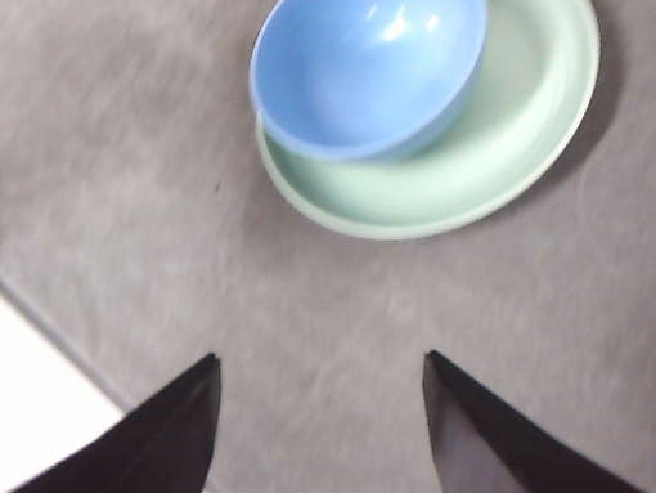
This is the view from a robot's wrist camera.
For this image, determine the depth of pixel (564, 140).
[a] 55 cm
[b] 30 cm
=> b
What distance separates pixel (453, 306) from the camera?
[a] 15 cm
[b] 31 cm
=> b
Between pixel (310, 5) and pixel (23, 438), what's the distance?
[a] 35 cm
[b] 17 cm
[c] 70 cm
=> a
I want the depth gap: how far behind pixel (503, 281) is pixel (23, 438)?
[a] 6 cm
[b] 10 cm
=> b
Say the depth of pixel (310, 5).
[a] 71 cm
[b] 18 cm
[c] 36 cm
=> c
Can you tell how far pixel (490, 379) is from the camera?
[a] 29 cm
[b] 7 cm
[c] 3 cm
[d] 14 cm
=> a
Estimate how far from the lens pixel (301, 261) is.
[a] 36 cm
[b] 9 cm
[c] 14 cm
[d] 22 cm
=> a
